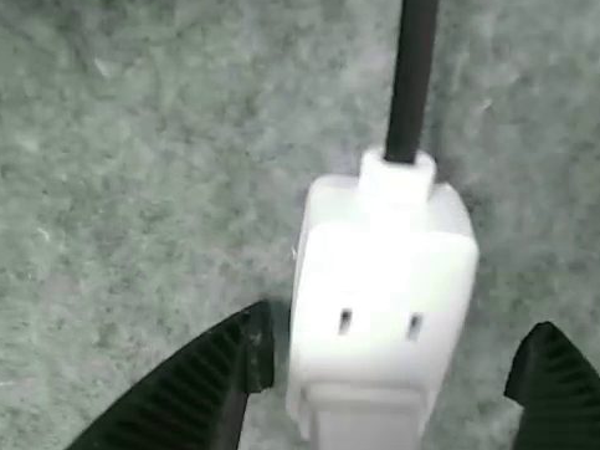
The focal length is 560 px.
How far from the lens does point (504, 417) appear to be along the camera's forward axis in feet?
0.448

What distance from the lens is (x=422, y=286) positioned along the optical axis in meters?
0.095

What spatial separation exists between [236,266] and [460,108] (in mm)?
56

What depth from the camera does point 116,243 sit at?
0.395 feet

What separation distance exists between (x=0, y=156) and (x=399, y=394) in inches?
3.54

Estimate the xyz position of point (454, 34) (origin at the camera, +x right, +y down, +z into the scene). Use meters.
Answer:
(0.028, -0.034, 0.101)

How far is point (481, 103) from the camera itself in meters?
0.106

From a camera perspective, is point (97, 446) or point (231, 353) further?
point (231, 353)

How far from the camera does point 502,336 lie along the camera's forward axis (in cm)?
12.7

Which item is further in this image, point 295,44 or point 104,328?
point 104,328

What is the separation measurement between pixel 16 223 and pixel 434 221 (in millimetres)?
85

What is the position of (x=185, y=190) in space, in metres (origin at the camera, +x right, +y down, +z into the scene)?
(-0.023, -0.007, 0.115)

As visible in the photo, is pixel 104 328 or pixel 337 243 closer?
pixel 337 243

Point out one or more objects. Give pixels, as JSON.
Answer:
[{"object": "black cord", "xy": [413, 46]}]

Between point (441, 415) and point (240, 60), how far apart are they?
0.315 ft

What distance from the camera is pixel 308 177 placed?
0.370 ft

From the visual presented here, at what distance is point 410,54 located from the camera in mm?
90

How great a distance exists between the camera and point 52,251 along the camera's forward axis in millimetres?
122
